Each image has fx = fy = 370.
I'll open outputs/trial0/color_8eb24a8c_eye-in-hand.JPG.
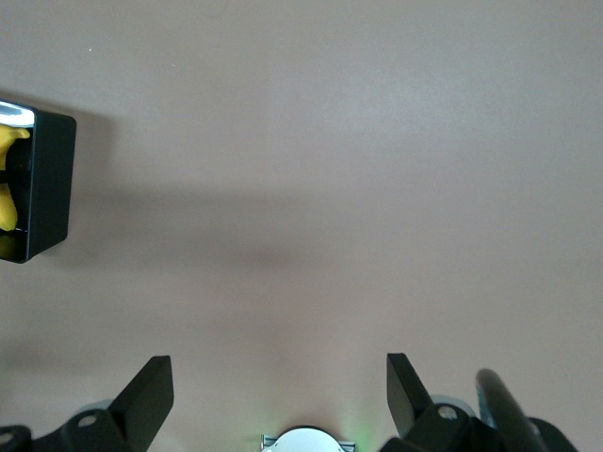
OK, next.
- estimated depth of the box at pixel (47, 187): 56.8 cm
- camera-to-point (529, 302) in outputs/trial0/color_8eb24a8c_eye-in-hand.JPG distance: 63.4 cm
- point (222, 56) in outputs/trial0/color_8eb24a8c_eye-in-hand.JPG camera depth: 57.8 cm
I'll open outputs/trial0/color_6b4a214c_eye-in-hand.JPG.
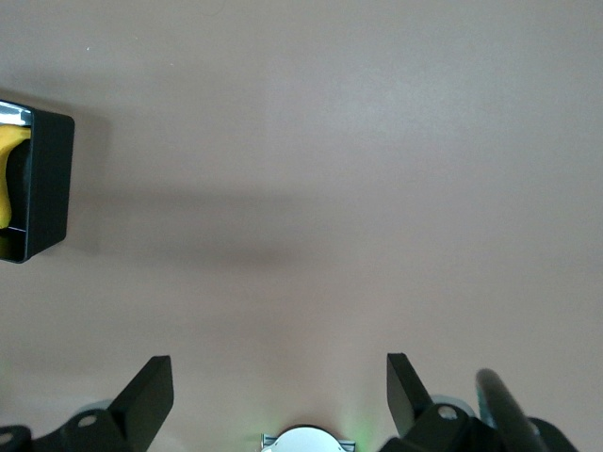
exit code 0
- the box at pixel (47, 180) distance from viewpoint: 56.7 cm
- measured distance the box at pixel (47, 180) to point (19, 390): 48.2 cm
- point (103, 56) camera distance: 58.7 cm
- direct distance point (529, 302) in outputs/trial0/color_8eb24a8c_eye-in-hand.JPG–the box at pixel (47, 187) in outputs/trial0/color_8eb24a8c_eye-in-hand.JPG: 82.6 cm
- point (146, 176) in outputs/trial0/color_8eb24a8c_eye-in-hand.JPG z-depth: 62.9 cm
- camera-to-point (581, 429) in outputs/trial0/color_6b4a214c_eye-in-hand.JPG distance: 68.1 cm
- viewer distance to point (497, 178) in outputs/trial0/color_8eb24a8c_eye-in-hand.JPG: 59.1 cm
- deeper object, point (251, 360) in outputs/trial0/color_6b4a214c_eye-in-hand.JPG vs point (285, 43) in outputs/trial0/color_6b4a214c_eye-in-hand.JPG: Point (251, 360) in outputs/trial0/color_6b4a214c_eye-in-hand.JPG
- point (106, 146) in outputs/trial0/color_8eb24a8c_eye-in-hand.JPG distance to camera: 62.2 cm
